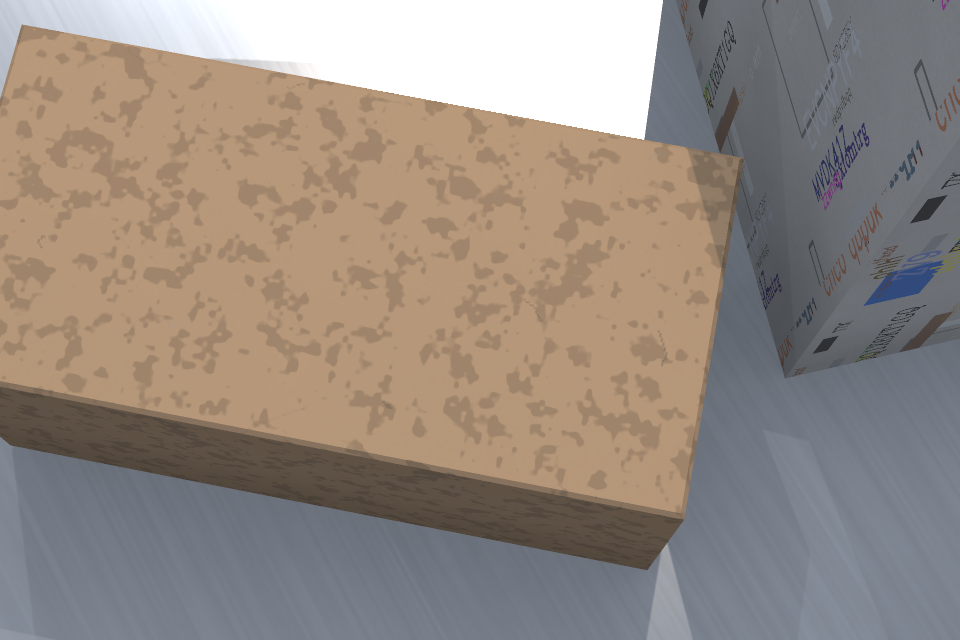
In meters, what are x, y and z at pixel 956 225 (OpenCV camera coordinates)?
(0.075, -0.015, 0.276)

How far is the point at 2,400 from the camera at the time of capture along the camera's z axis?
1.012ft

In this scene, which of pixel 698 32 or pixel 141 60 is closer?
pixel 141 60

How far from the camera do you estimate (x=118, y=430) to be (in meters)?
0.315

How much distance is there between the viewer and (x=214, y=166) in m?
0.307

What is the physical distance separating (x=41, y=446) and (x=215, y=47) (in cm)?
9.4

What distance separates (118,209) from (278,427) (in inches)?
1.89

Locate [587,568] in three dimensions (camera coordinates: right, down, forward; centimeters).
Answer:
(2.1, 4.9, 35.1)

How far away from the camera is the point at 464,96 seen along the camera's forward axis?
0.378m

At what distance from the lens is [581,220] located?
11.99 inches

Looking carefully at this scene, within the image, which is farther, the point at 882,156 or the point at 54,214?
the point at 54,214

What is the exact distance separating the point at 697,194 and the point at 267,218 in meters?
0.074

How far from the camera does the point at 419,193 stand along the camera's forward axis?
12.03 inches

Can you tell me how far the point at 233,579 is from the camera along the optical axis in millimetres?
350

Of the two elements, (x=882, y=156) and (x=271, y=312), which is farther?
(x=271, y=312)

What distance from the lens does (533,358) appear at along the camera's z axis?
0.298 m

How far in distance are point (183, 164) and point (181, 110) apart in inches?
0.40

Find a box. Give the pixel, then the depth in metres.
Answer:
(356,296), 0.300 metres
